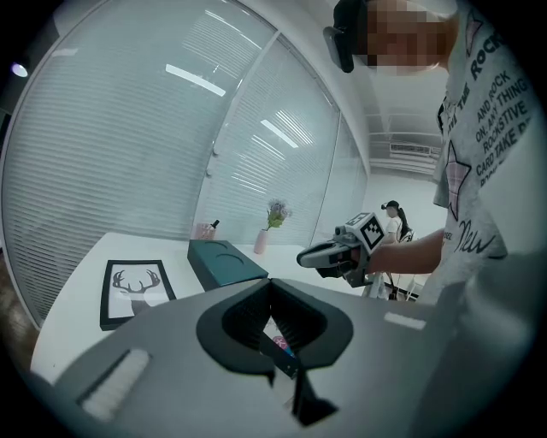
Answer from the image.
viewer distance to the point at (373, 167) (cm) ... 274
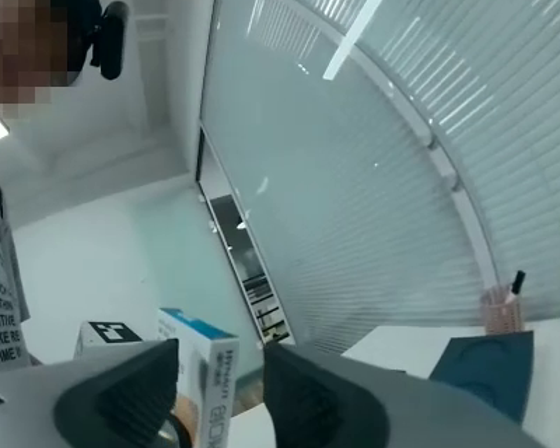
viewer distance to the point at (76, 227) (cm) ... 155
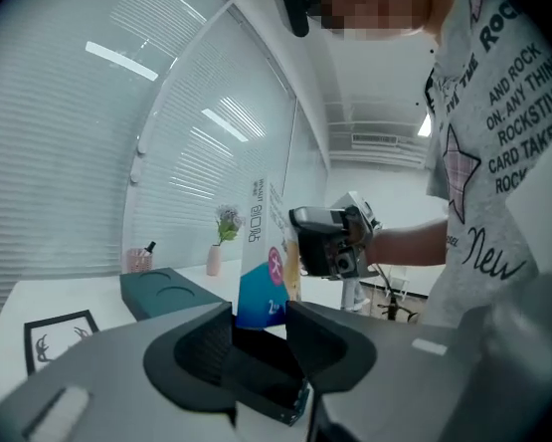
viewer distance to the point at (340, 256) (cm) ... 21
